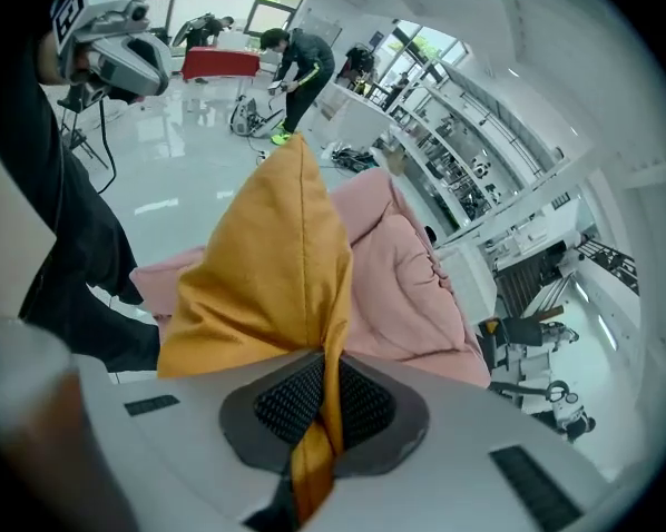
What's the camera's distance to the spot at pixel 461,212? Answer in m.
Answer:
Depth: 1.813 m.
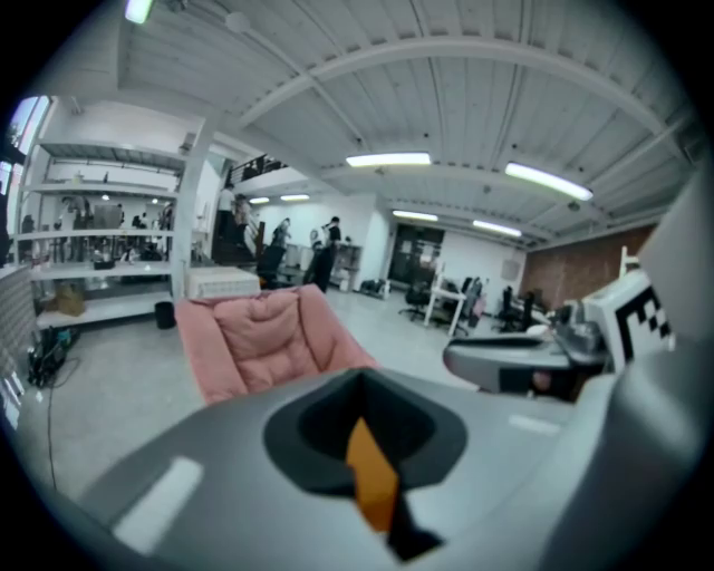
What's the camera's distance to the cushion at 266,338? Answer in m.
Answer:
Depth: 0.562 m.
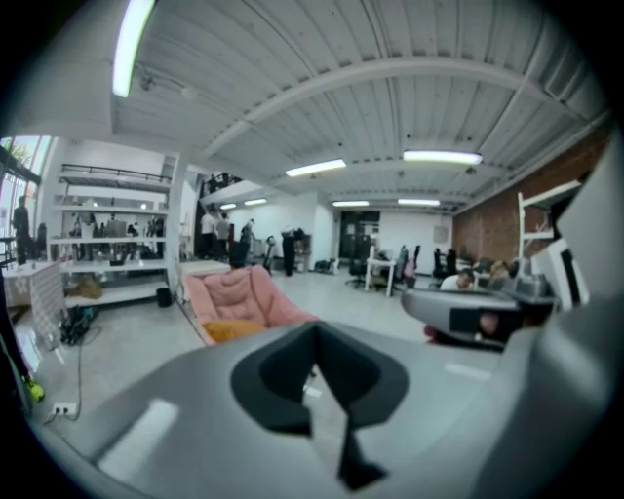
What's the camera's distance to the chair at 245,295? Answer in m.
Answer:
Depth: 0.996 m.
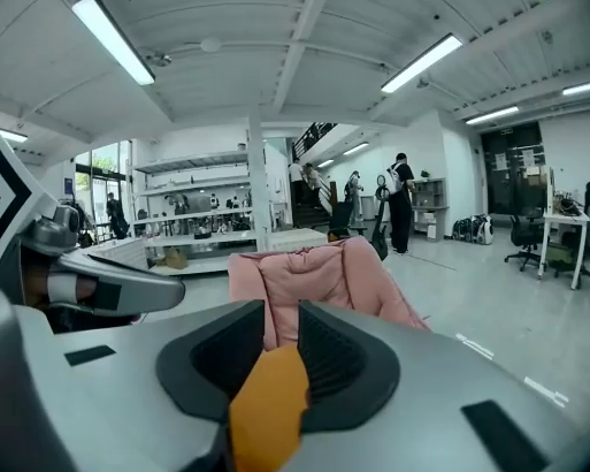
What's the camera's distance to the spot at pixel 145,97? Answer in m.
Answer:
Depth: 1.430 m.
